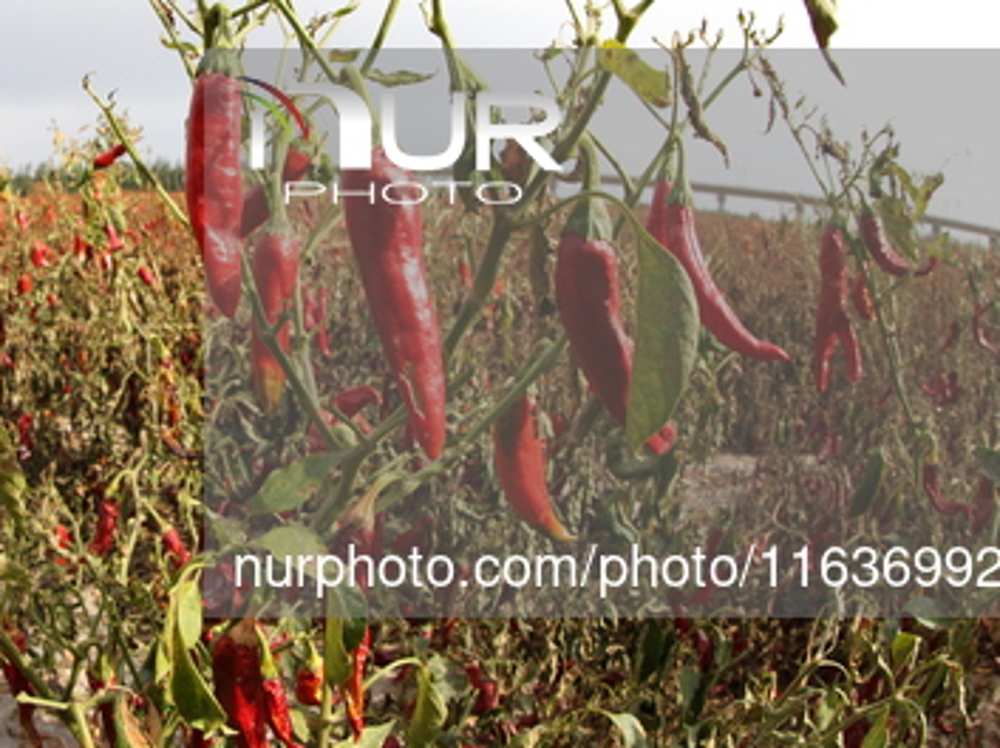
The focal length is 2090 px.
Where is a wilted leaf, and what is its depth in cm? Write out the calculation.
Location: (661, 338)
Edges: (644, 443), (655, 239)
Apparent size = sqrt((655 - 644)^2 + (443 - 239)^2) = 204 px
Real size: about 7.8 cm
Depth = focal length * real size / apparent size = 2090 * 7.8 / 204 = 79.9 cm
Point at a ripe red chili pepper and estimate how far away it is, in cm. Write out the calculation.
Location: (398, 296)
Edges: (375, 151), (437, 454)
Apparent size = sqrt((437 - 375)^2 + (454 - 151)^2) = 309 px
Real size: about 12.6 cm
Depth = focal length * real size / apparent size = 2090 * 12.6 / 309 = 85.2 cm
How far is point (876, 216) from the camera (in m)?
0.995
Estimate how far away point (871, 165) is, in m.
0.977
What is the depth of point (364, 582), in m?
0.874
